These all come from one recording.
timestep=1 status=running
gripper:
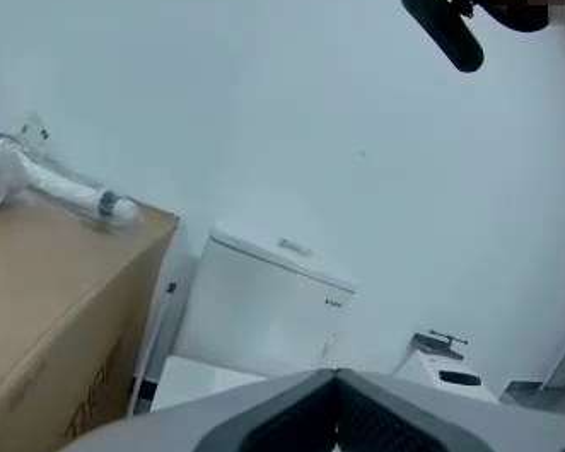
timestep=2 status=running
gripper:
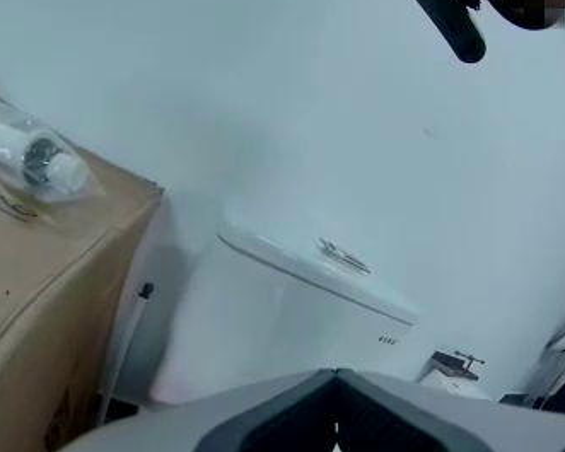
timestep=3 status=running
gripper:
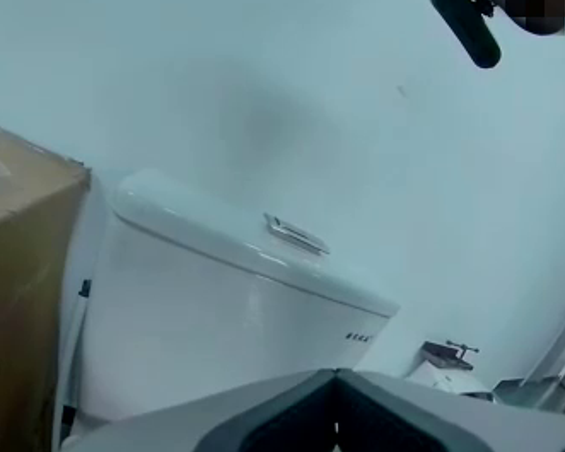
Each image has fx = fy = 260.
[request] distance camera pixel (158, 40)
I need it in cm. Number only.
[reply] 33.0
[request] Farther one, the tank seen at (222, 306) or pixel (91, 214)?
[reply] pixel (91, 214)
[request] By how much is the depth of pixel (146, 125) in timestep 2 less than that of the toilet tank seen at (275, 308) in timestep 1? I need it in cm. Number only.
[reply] 14.2
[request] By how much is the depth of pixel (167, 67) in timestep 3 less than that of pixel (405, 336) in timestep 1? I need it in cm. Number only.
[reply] 56.0
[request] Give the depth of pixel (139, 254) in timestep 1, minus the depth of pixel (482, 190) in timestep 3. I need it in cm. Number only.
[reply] -15.6
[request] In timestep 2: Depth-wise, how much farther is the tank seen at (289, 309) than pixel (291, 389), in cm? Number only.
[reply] 22.9
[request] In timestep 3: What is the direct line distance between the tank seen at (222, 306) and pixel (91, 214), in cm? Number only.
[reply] 29.8
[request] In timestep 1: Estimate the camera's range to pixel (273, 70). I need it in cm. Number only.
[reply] 66.4
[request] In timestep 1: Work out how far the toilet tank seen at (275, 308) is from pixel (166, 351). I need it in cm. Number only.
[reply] 45.7
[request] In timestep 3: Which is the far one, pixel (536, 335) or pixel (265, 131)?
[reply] pixel (536, 335)
